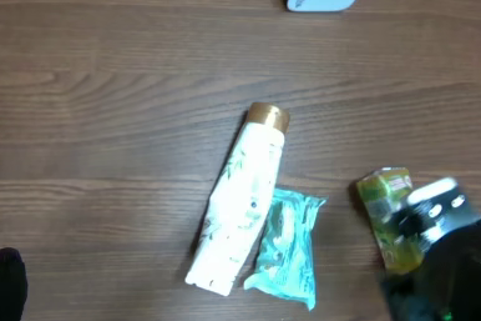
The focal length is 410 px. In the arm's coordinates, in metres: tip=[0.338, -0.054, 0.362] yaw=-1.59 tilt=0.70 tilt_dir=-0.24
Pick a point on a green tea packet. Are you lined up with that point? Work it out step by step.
Green tea packet: pixel (283, 277)
Spot straight below the gripper: (171, 231)
Error right in the picture ≈ 0.117 m
Error up in the picture ≈ -0.046 m
Picture right, in the arm's axes = (cos(yaw), sin(yaw)) = (cos(-1.59), sin(-1.59)) = (-0.019, -1.000)
Picture up, in the arm's axes = (-sin(yaw), cos(yaw)) = (1.000, -0.019)
Move = error right × picture right + error up × picture up = 0.117 × (-0.019, -1.000) + (-0.046) × (1.000, -0.019) = (-0.048, -0.116) m
Target = tip + move = (0.338, -0.054) + (-0.048, -0.116) = (0.290, -0.170) m
Distance to move = √((-0.048)² + (-0.116)²) = 0.126 m
Lined up (within 0.02 m)? 0.126 ≥ 0.02, so no
